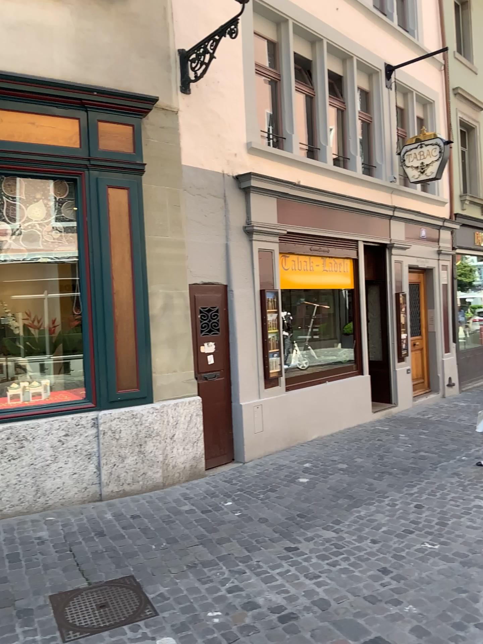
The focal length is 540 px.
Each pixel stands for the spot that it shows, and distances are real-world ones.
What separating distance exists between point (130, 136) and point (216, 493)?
10.9ft

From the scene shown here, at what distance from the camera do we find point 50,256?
185 inches

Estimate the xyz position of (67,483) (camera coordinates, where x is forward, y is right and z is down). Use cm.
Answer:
(457, -148, 139)

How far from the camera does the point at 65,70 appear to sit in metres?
4.72

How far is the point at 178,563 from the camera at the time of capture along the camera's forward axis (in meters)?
3.46

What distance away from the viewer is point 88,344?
15.4 ft

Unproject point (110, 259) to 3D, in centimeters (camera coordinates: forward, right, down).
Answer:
(479, -118, -54)

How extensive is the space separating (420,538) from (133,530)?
206cm

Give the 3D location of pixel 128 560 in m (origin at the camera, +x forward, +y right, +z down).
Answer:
(3.51, -0.75, 1.57)

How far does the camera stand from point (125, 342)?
16.0ft

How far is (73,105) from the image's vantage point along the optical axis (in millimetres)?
4586

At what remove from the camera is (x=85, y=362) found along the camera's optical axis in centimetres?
473

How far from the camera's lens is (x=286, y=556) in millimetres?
3512

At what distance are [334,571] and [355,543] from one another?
417 mm

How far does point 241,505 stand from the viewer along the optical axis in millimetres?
4402

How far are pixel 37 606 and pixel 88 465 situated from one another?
169 centimetres

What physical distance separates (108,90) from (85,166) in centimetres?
74

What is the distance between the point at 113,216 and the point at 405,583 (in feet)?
12.0
